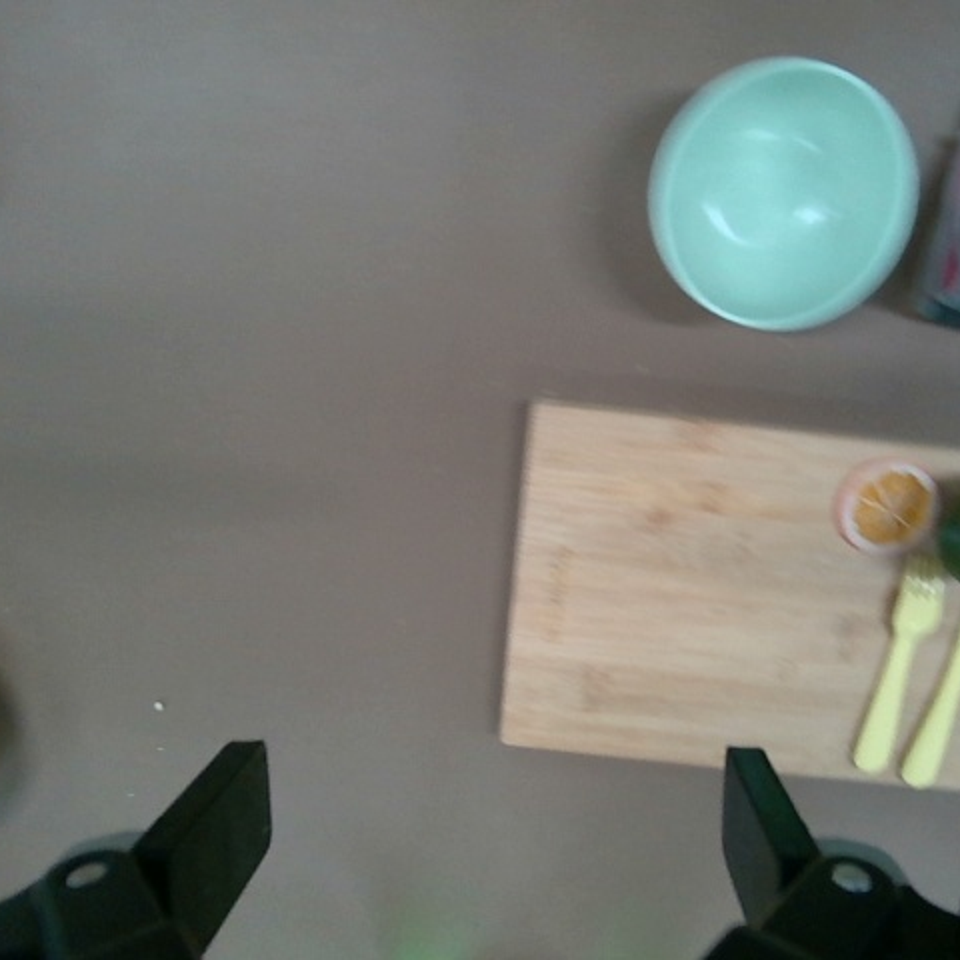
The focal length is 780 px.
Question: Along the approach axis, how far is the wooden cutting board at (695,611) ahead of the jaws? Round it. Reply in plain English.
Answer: In the pointing direction, the distance still to close between the jaws and the wooden cutting board is 13 inches.

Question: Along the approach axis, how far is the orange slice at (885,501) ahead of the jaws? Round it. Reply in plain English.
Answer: In the pointing direction, the distance still to close between the jaws and the orange slice at (885,501) is 12 inches.

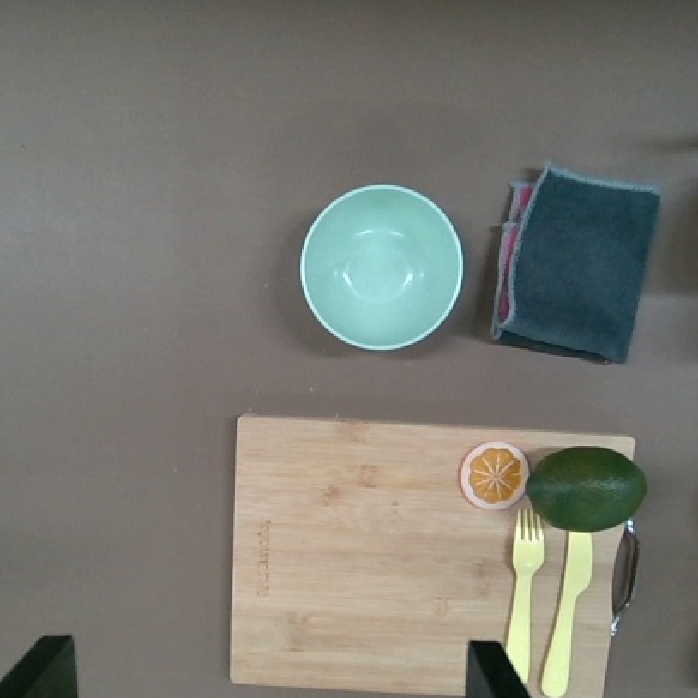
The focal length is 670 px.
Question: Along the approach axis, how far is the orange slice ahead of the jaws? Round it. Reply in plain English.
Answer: In the pointing direction, the distance still to close between the jaws and the orange slice is 15 inches.

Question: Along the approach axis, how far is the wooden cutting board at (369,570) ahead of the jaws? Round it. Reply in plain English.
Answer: In the pointing direction, the distance still to close between the jaws and the wooden cutting board is 15 inches.

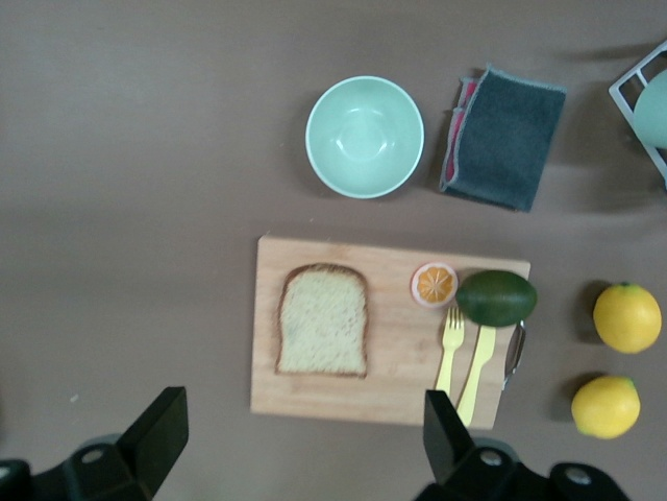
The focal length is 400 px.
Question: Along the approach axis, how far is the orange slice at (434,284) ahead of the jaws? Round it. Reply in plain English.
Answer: In the pointing direction, the distance still to close between the jaws and the orange slice at (434,284) is 13 inches.

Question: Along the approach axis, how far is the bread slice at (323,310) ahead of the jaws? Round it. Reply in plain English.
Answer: In the pointing direction, the distance still to close between the jaws and the bread slice at (323,310) is 13 inches.

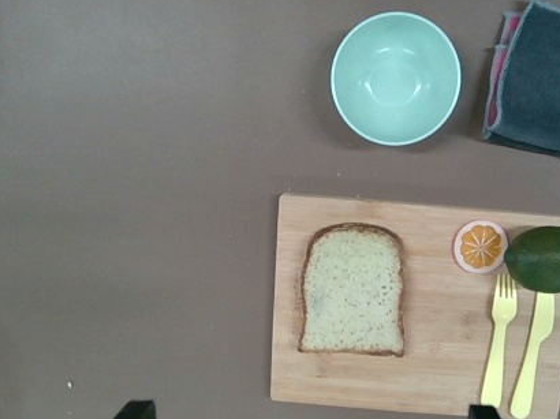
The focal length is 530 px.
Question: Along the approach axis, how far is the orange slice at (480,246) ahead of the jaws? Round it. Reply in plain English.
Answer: In the pointing direction, the distance still to close between the jaws and the orange slice at (480,246) is 16 inches.

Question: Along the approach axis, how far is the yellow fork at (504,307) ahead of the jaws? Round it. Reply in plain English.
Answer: In the pointing direction, the distance still to close between the jaws and the yellow fork at (504,307) is 16 inches.

